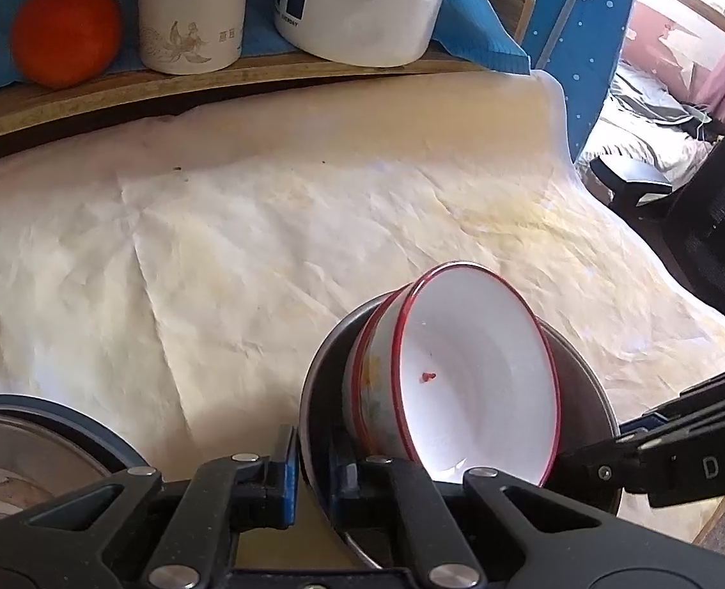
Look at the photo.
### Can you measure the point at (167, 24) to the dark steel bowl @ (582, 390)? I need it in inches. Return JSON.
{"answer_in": 10.9}

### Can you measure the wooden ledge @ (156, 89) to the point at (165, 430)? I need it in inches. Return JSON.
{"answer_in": 7.7}

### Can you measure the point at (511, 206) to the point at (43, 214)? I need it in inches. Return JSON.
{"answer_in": 12.2}

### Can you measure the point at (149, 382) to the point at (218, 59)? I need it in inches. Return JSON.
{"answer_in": 7.4}

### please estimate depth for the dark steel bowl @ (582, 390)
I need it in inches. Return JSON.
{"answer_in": 7.1}

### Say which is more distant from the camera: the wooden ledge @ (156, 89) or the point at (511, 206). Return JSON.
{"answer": "point at (511, 206)"}

